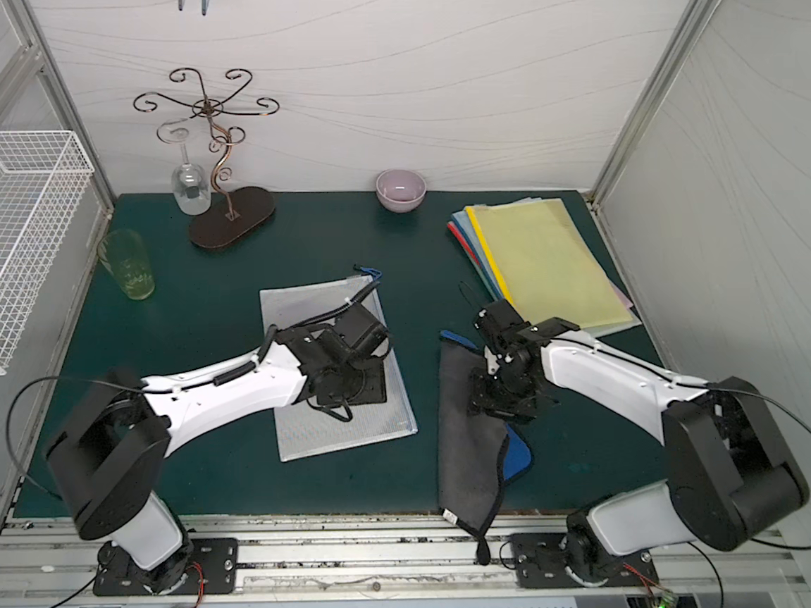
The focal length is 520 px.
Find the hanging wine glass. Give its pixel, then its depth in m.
(189, 194), 0.995 m
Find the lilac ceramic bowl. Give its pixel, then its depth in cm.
(398, 191), 121.4 cm
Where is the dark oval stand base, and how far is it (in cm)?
(234, 218), 118.5 cm
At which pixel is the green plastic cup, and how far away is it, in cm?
(124, 255), 100.9 cm
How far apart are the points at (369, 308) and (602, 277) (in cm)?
49.7
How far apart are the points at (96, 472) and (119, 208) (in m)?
0.899
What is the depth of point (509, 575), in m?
0.744
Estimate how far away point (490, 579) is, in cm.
74.1
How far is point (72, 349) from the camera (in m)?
0.988
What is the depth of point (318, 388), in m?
0.613
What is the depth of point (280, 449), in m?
0.858
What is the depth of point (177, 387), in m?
0.482
